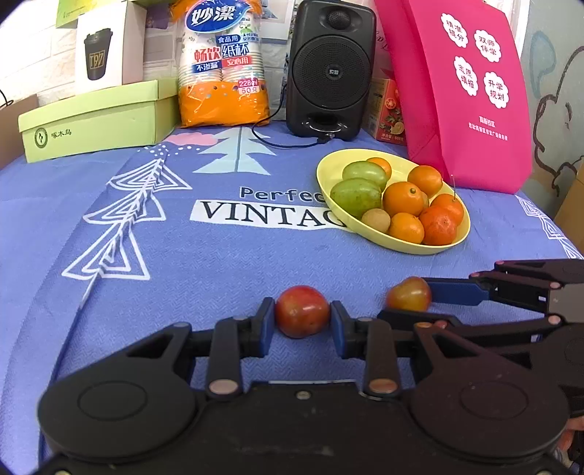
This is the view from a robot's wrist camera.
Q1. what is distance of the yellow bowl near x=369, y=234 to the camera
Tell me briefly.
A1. About 0.233 meters.

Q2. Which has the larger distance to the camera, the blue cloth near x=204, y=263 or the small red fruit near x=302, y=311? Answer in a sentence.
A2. I'd go with the blue cloth.

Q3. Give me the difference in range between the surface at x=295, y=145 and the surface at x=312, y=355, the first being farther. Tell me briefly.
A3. by 0.222 meters

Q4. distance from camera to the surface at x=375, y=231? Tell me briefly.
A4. Depth: 0.225 meters.

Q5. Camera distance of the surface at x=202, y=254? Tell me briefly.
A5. Maybe 0.196 meters.

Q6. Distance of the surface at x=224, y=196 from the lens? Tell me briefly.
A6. 0.257 meters.

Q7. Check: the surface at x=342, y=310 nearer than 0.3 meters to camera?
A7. Yes

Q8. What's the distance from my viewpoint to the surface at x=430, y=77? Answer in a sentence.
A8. The camera is 0.290 meters from the surface at x=430, y=77.

